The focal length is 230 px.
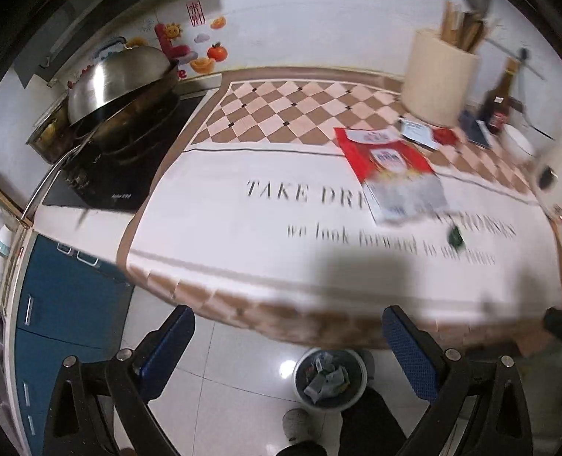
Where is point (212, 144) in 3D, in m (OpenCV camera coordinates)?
(-0.140, -0.172, 0.431)

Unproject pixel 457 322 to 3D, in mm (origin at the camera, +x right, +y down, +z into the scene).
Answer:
(231, 121, 212)

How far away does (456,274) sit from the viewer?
0.239m

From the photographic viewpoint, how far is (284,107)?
0.474 metres

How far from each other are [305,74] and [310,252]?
0.534 meters

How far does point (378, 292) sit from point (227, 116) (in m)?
0.483

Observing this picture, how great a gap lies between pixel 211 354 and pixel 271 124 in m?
0.968

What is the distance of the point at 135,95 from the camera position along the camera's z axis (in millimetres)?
353

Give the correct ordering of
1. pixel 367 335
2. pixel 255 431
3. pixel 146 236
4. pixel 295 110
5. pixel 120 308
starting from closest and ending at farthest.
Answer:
pixel 367 335
pixel 146 236
pixel 295 110
pixel 255 431
pixel 120 308

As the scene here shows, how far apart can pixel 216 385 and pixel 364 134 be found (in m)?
1.088

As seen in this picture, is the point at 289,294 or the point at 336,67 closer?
the point at 289,294

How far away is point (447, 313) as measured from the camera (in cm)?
21.9

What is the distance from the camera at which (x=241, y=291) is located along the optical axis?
0.893ft

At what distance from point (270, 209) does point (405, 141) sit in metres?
0.298

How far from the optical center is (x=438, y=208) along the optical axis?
0.292m

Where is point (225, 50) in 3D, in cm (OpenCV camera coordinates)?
(-17.0, -53.7, 51.7)

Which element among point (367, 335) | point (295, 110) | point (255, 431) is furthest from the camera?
point (255, 431)

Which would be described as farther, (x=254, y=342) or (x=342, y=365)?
(x=254, y=342)

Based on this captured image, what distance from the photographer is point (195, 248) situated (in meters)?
0.311

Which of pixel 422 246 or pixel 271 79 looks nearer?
pixel 422 246

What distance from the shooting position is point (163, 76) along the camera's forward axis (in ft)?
1.242

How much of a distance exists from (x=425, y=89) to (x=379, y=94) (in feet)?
0.496

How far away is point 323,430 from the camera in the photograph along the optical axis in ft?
2.189
